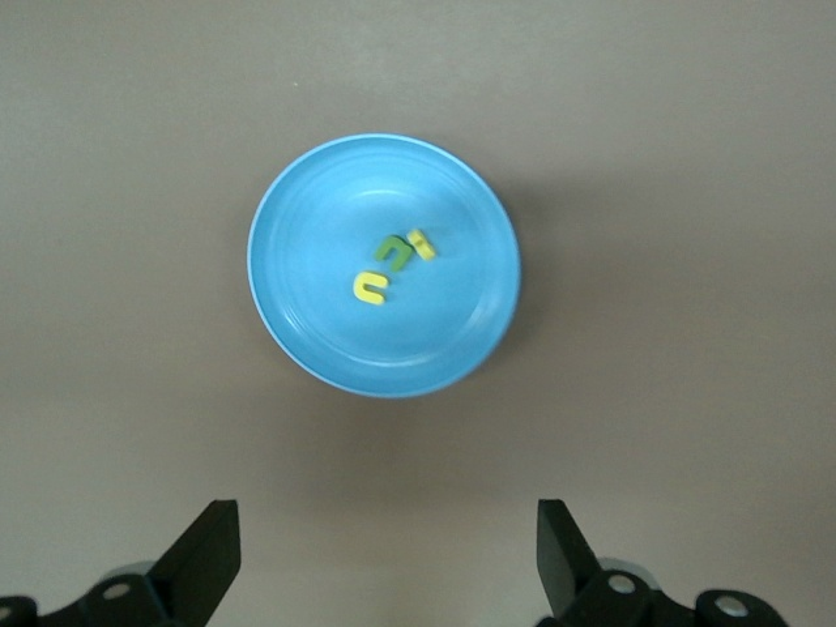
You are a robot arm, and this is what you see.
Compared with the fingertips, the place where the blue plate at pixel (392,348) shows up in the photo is higher.
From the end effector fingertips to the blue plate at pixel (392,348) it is 242 millimetres.
